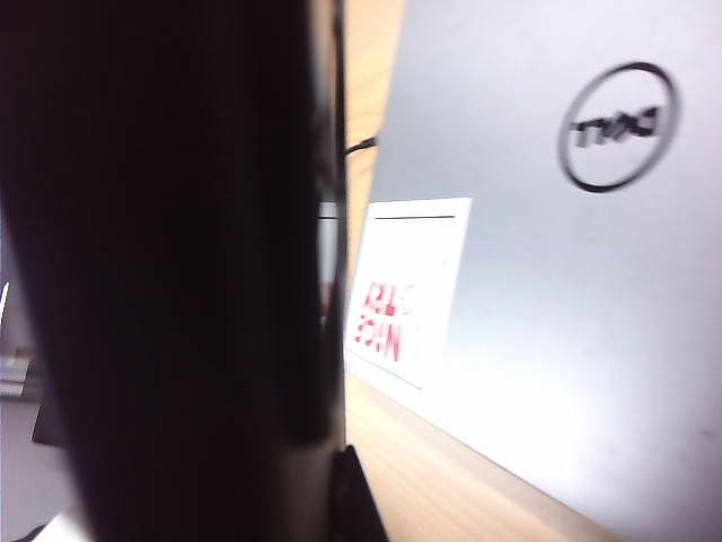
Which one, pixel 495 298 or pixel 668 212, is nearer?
pixel 668 212

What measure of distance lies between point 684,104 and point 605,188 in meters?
0.030

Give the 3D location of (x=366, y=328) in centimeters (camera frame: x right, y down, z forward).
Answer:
(-0.1, 3.1, 27.4)

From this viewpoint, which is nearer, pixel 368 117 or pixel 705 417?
pixel 705 417

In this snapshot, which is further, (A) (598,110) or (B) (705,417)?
(A) (598,110)

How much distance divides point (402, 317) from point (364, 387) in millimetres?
78

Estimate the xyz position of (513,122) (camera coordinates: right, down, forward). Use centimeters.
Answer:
(5.7, -5.7, 19.9)

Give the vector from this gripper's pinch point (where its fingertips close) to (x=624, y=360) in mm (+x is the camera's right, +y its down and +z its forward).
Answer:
(80, -12, 46)

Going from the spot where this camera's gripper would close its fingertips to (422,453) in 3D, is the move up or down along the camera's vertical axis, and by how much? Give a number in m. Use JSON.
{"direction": "down", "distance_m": 0.050}

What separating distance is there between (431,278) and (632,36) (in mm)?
116

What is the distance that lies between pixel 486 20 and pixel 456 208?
0.084 meters

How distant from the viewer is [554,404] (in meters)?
0.160

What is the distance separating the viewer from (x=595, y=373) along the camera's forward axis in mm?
149

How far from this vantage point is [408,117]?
0.900 ft

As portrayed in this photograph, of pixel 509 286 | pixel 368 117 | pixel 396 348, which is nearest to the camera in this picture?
pixel 509 286

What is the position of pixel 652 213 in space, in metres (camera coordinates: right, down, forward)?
(0.078, -0.015, 0.142)

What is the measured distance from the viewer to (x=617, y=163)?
0.155 metres

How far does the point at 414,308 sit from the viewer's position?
23.6cm

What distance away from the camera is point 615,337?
0.146 meters

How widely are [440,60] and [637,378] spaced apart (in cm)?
18.1

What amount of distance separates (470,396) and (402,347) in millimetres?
53

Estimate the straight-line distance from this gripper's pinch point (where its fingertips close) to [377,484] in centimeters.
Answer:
19.4

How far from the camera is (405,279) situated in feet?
0.812

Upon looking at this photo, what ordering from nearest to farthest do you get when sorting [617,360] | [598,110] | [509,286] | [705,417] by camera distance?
[705,417], [617,360], [598,110], [509,286]

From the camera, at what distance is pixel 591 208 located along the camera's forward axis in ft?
0.526

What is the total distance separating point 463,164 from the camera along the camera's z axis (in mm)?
223

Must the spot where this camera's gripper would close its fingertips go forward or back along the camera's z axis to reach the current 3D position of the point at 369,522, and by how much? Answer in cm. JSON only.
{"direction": "back", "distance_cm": 1.7}
